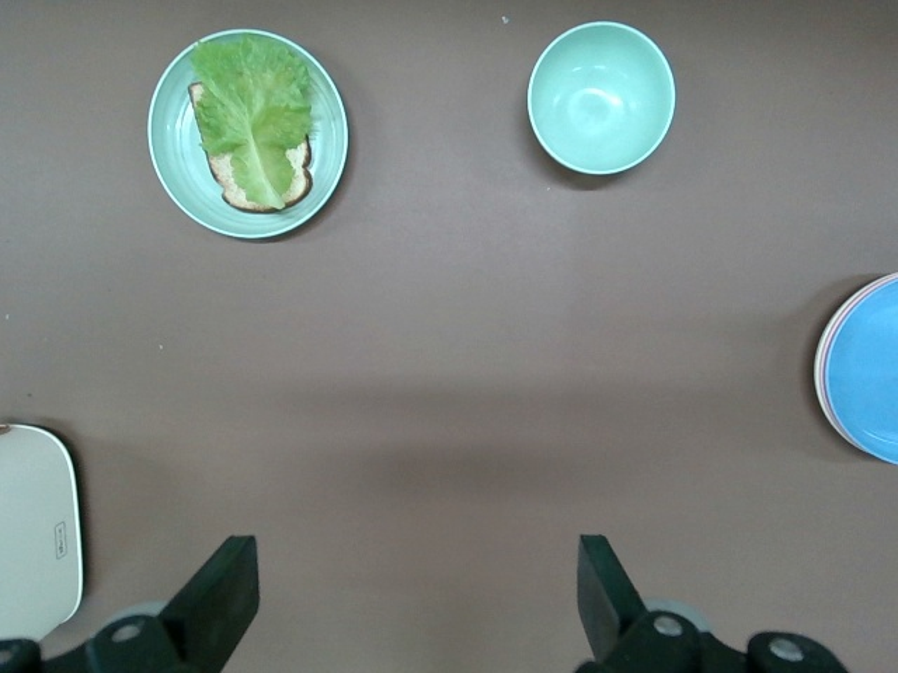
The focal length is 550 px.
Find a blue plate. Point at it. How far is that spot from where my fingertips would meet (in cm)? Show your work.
Where the fingertips would meet: at (419, 548), depth ~ 16.4 cm
Blue plate: at (862, 373), depth ~ 55.3 cm
Forward = object depth - fingertip depth = 55.3 - 16.4 = 38.9 cm
Right of the fingertips ~ 43.0 cm
Down from the fingertips ~ -3.0 cm
Straight-line distance = sqrt(forward**2 + right**2 + down**2) = sqrt(38.9**2 + 43.0**2 + (-3.0)**2) = 58.1 cm
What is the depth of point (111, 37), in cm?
55.0
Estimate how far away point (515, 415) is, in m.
0.583
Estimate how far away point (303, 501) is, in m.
0.604
